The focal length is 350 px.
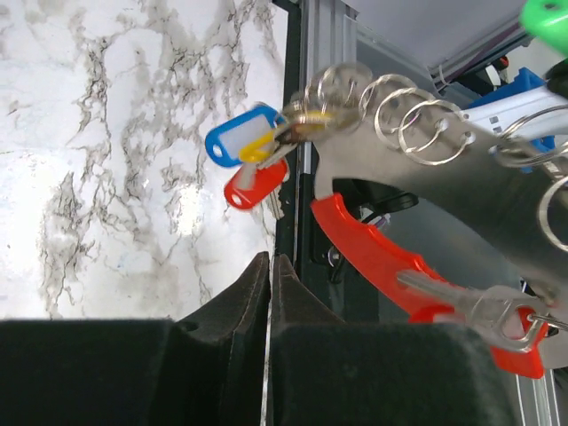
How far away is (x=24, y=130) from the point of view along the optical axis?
0.286 m

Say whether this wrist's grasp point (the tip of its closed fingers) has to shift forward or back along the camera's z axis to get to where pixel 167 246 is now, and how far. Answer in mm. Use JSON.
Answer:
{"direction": "forward", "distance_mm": 180}

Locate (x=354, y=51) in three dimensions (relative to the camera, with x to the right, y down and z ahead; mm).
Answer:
(105, -257, 535)

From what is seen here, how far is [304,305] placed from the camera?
0.089 meters

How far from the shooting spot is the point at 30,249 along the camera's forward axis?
27.2 centimetres

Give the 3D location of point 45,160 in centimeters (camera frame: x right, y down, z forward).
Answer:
(-20.3, -4.8, 29.0)

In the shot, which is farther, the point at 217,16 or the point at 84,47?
the point at 217,16

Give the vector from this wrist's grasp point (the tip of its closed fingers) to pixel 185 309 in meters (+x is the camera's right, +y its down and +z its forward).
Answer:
(-0.089, 0.068, 0.177)

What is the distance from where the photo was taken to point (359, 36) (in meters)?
0.552

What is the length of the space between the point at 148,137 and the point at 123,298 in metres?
0.155

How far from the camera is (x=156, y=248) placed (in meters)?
0.324

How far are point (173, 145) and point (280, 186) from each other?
0.131 m

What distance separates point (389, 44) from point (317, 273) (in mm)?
424

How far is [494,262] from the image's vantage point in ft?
2.065

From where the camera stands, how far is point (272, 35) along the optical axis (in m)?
0.453

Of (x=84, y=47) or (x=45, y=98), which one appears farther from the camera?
(x=84, y=47)

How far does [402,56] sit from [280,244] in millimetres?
429

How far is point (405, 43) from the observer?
592 mm

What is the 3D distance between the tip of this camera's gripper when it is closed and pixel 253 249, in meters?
0.230

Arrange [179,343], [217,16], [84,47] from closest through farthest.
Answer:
1. [179,343]
2. [84,47]
3. [217,16]

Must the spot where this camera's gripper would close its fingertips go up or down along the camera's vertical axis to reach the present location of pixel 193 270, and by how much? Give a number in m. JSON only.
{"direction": "down", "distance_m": 0.033}

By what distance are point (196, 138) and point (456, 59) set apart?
497mm

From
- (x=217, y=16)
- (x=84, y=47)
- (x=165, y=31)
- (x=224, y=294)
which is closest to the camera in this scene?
(x=224, y=294)

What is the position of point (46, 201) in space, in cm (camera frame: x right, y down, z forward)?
(-19.8, -1.3, 28.5)

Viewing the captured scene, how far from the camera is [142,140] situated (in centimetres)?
33.7

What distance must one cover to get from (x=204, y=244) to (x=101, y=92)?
0.174 meters

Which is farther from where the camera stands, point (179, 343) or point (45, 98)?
point (45, 98)
